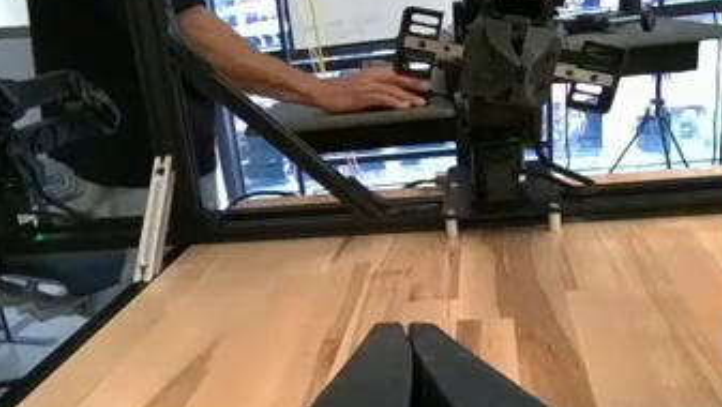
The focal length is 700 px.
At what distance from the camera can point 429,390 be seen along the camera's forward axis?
83 mm

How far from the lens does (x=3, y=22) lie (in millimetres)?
2760

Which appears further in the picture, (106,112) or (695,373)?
(106,112)

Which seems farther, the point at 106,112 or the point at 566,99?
the point at 106,112

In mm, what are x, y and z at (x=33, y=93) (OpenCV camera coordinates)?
(-397, -133, 836)

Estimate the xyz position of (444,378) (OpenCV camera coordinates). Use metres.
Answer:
(0.010, 0.021, 0.084)

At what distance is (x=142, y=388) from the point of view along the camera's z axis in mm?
499

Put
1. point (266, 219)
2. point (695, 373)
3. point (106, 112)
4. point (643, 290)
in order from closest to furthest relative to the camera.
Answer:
point (695, 373) → point (643, 290) → point (266, 219) → point (106, 112)

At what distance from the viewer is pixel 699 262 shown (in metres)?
0.609

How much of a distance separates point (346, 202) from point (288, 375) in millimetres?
308

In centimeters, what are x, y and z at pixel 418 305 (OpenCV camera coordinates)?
(4.8, 8.6, 58.6)

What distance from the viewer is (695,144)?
323.1 cm

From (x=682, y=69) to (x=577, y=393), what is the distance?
32.37 inches

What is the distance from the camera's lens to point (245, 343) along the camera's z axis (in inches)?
21.83

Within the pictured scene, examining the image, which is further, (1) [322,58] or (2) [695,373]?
(1) [322,58]

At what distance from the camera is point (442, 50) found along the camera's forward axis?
1.946ft

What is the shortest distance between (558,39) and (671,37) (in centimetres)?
63.3

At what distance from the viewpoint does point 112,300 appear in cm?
67.5

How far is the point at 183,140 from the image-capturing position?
0.783 m

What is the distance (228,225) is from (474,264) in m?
0.307

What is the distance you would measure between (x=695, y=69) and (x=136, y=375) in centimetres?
97.4

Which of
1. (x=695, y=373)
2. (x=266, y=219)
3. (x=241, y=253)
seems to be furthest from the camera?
(x=266, y=219)

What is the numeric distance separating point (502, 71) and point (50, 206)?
62.8 centimetres
